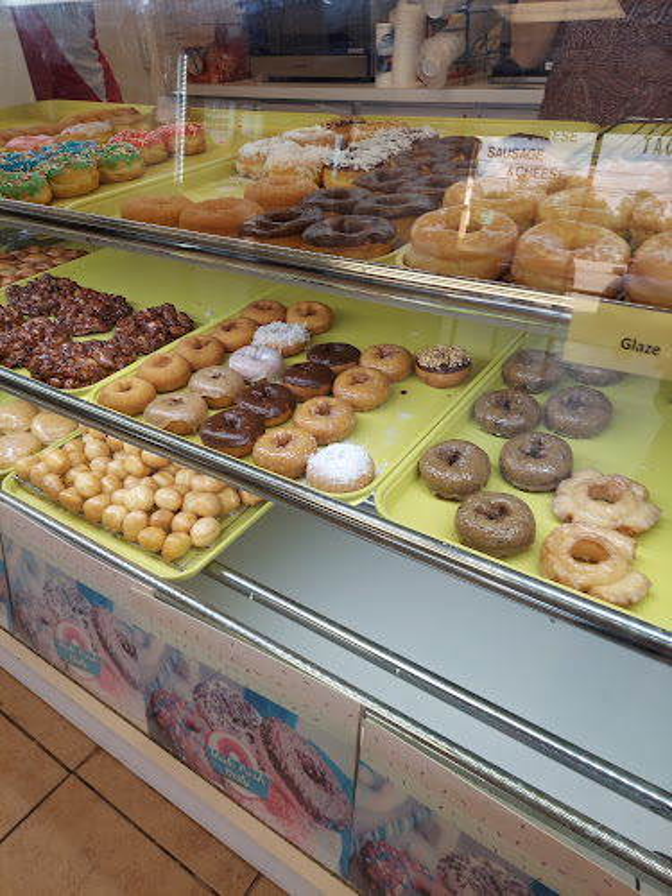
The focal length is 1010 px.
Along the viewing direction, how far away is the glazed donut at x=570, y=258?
87.2 cm.

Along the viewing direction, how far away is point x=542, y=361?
124.6 cm.

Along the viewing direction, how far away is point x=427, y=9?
108.6 cm.

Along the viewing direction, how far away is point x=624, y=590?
95.0 cm.

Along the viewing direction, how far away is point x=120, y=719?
130.5 cm.

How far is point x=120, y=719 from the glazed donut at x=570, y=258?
82.4 cm.

